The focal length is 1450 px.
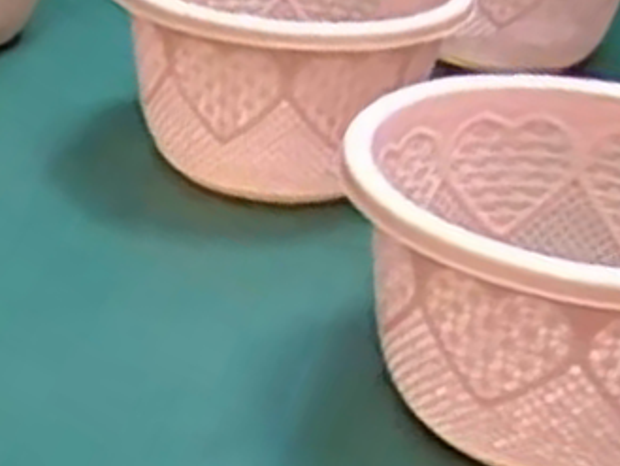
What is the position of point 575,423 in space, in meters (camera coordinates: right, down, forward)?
(0.076, 0.054, 0.415)

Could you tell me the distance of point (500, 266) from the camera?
1.240 feet

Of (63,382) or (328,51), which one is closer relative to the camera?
(63,382)

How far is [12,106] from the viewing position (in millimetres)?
654

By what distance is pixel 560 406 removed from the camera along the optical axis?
0.411m

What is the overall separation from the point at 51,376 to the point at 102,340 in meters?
0.028

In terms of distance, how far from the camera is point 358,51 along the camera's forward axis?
21.24 inches

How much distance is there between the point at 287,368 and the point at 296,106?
11.5cm

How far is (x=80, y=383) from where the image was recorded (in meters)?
0.463

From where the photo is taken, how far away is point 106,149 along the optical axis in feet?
2.081

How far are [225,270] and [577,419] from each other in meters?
0.170

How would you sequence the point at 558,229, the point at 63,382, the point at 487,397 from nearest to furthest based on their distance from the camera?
1. the point at 487,397
2. the point at 63,382
3. the point at 558,229

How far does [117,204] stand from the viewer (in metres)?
0.587

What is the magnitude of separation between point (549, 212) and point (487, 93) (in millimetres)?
49

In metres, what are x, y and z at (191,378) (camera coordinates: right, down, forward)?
(-0.039, 0.047, 0.473)

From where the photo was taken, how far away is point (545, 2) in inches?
28.92

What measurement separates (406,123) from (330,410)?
96mm

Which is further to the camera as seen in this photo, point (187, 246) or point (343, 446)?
point (187, 246)

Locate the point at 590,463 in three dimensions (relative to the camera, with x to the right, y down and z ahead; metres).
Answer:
(0.083, 0.068, 0.430)

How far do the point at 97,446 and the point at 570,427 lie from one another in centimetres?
14.0

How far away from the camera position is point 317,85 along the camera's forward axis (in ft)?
1.791

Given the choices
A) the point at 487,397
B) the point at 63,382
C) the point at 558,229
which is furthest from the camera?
the point at 558,229
